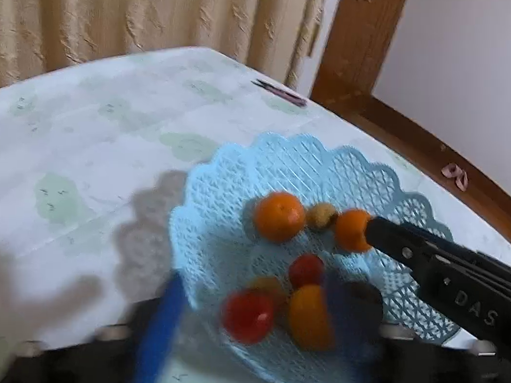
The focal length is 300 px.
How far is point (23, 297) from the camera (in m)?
0.16
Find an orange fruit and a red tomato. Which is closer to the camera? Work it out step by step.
Orange fruit: at (280, 215), depth ≈ 22.0 cm
Red tomato: at (248, 312), depth ≈ 14.3 cm
Compare the depths: 14.3 < 22.0
Answer: red tomato
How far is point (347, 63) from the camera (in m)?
1.71
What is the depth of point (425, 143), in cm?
216.1
